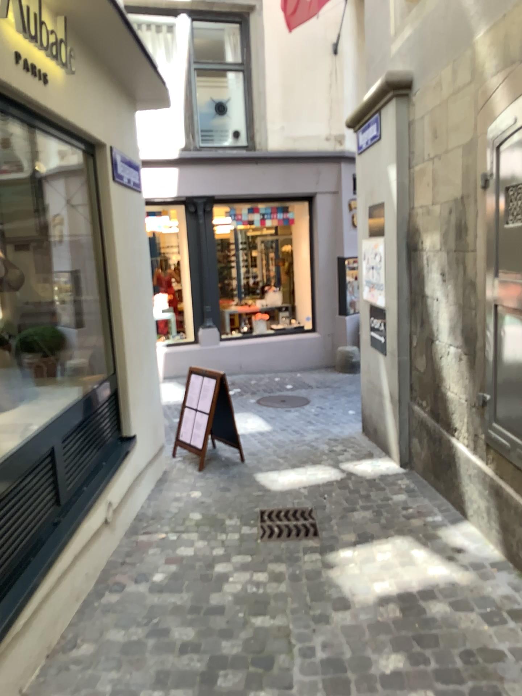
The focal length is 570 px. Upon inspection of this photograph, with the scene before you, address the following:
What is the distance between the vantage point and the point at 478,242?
301 centimetres

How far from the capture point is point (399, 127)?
4.29 metres

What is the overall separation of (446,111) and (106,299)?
93.6 inches

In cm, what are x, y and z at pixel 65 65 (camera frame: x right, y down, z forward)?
(-96, -137, 279)

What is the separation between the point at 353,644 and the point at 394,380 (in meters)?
2.60

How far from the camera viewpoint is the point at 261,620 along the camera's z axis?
102 inches

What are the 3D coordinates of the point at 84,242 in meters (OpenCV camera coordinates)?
(-1.13, -0.66, 3.63)

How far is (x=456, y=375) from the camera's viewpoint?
3.51 meters

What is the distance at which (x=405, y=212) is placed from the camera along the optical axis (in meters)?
4.32

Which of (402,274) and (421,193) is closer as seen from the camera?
(421,193)

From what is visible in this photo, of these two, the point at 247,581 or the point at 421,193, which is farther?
the point at 421,193

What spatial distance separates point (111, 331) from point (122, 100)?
1558 millimetres

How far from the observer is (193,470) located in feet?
15.9

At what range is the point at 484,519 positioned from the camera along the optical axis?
3209 mm

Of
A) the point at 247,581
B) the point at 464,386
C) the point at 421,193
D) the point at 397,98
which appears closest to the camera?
the point at 247,581

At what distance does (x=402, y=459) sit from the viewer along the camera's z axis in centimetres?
466

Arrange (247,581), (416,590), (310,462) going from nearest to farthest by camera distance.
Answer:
1. (416,590)
2. (247,581)
3. (310,462)

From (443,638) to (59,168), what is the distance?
3.31 meters

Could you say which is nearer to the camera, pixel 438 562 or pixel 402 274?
pixel 438 562

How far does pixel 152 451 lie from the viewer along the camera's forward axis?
14.9 feet

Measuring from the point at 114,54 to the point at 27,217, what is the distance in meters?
1.13

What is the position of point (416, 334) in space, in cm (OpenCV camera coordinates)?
(114, -9, 425)

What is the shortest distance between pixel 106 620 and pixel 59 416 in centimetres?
95
